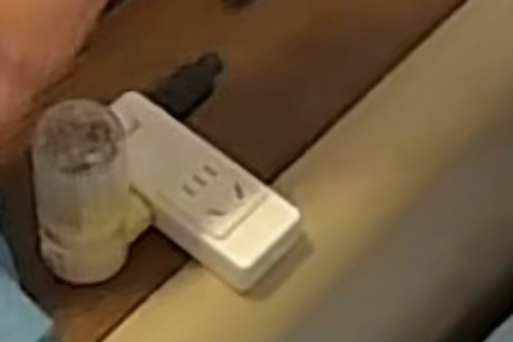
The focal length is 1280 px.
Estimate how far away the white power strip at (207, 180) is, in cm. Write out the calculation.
Edges: (111, 104), (296, 243)
True span ≈ 9.2 cm
Span in pixels = sqrt((296 - 111)^2 + (243 - 104)^2) = 231 px
Depth = focal length * true span / span in pixels = 1280 * 9.2 / 231 = 51.0 cm
